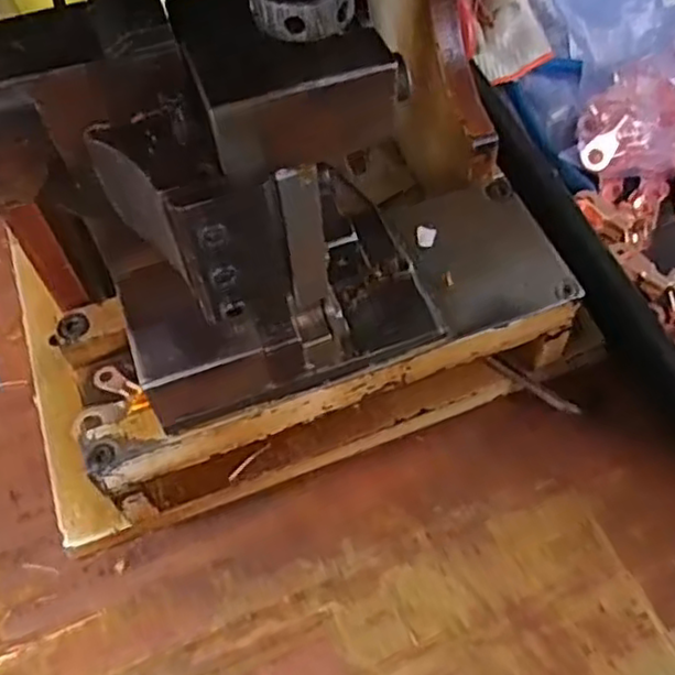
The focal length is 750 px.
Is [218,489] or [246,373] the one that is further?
[218,489]

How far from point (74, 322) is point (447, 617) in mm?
230

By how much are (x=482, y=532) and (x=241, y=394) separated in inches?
5.97

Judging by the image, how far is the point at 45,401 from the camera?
16.60 inches

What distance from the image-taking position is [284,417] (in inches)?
13.91

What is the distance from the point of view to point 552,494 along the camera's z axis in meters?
0.397

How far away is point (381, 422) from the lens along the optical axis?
1.341 feet

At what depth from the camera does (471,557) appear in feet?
1.257

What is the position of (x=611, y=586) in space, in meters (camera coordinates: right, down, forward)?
(0.136, 0.123, 0.370)

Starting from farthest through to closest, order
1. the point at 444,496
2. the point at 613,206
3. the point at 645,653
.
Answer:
1. the point at 613,206
2. the point at 444,496
3. the point at 645,653

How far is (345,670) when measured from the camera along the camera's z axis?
36.0 cm

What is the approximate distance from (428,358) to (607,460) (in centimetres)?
12.6

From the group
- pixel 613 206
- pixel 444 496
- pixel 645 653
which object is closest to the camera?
pixel 645 653

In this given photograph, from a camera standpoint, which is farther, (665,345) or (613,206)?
(613,206)

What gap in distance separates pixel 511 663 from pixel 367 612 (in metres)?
0.072

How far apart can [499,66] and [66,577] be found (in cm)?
41.2

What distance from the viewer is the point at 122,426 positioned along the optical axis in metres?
0.338

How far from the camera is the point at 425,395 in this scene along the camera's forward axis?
1.360ft

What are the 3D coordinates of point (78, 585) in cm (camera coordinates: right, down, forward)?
(-12.8, 12.2, 38.5)

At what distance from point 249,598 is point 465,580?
0.352ft

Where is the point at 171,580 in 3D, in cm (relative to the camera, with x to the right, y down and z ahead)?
(-8.2, 12.1, 38.4)

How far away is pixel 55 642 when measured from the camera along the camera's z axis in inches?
14.70

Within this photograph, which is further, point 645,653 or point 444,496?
point 444,496
